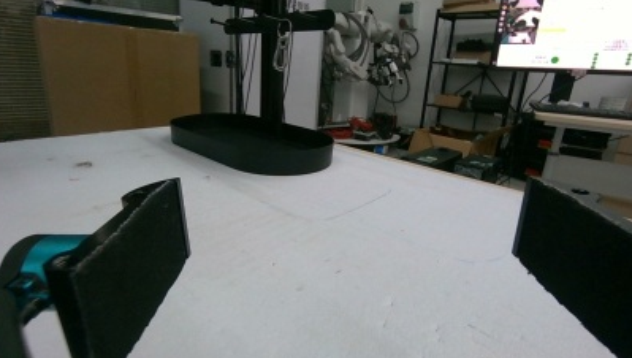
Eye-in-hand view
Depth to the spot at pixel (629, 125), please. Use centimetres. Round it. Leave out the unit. 108
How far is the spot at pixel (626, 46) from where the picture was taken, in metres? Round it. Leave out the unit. 1.30
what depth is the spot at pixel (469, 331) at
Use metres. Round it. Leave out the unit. 0.19
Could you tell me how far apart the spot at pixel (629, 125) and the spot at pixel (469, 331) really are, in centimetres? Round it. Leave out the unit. 129
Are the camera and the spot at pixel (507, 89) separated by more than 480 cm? No.
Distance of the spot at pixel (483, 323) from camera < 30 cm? Yes.
